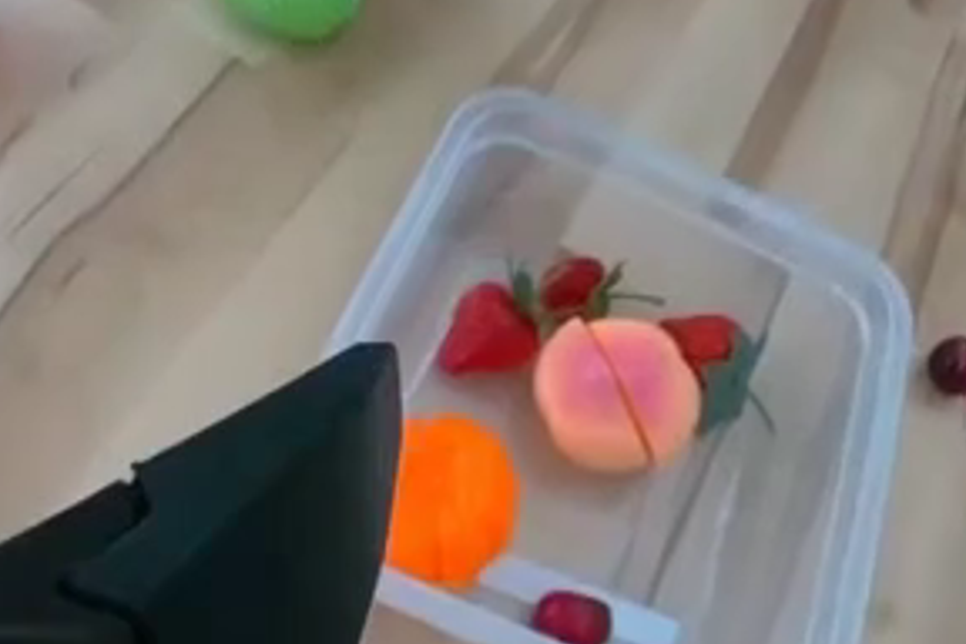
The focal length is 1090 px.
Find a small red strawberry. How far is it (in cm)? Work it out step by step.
Location: (494, 340)
Edge pixels: (488, 283), (488, 370)
Size in the image = 370 - 283 = 87 px
Actual size ≈ 3.0 cm
Distance from the camera = focal length × actual size / size in the image = 1090 × 3.0 / 87 = 37.6 cm
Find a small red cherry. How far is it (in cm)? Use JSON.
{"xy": [957, 363], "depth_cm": 43.2}
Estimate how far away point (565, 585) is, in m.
0.355
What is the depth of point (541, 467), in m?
0.374
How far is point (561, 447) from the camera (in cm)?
35.7
